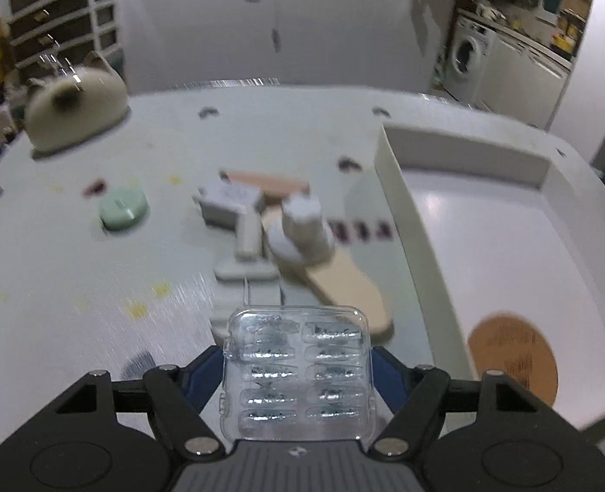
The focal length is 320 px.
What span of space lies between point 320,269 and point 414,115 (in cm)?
36.4

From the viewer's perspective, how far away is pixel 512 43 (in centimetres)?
162.6

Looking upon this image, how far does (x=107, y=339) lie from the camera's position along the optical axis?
0.646ft

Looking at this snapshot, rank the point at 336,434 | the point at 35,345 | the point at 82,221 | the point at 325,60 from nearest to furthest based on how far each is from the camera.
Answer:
the point at 336,434, the point at 35,345, the point at 82,221, the point at 325,60

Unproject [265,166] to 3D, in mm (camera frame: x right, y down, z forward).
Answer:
(-39, -85, 337)

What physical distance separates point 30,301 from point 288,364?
25.4 cm

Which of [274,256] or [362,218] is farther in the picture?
[362,218]

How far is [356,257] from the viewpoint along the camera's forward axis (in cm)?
26.2

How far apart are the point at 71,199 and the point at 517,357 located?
1.513ft

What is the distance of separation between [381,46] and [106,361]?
3.831 feet

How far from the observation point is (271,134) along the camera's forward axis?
385 mm

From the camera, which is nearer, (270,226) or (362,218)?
(270,226)

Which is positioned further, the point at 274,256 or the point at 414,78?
the point at 414,78

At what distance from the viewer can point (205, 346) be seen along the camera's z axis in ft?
0.663

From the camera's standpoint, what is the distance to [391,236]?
280 mm

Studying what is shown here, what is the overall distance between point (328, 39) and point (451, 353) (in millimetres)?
1081

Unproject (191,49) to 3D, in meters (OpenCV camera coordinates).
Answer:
(-0.376, -0.692, 0.916)

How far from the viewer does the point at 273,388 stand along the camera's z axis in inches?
4.51

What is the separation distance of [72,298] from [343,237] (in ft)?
0.785

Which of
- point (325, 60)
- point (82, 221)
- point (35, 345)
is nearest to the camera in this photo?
point (35, 345)

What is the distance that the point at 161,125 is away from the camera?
1.310 feet

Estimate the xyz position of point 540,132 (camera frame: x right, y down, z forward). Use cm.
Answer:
(52.2, -26.7, 53.5)

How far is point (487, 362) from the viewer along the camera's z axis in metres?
0.192
